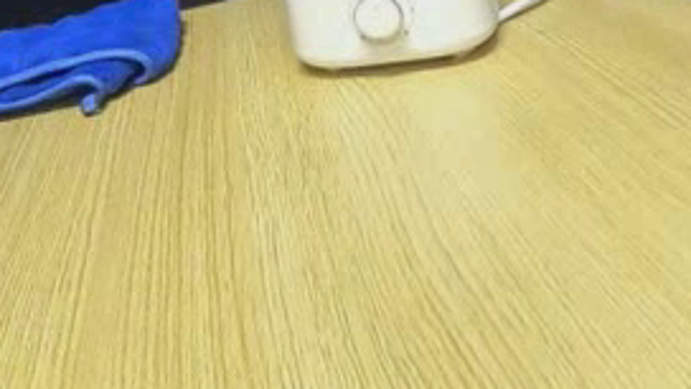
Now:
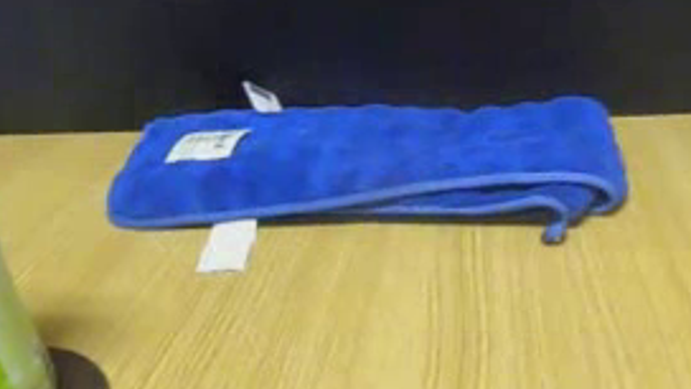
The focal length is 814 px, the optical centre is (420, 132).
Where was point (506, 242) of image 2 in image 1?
[52, 123]
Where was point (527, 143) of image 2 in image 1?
[80, 35]
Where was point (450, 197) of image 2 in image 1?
[6, 93]
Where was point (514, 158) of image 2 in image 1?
[62, 49]
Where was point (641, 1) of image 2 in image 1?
out of view
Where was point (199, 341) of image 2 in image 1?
out of view
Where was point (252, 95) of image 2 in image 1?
out of view
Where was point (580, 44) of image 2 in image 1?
out of view
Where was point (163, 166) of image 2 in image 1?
out of view
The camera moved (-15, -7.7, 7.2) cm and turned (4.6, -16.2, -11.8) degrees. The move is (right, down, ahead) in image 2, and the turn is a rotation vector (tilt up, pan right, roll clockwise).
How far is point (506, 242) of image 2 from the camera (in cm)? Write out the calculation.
Match in image 1: (52, 123)
Lens distortion: too large to triangulate
Estimated depth ≈ 50.2 cm
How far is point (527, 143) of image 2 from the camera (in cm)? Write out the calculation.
Match in image 1: (80, 35)
Lens distortion: too large to triangulate
Estimated depth ≈ 58.1 cm
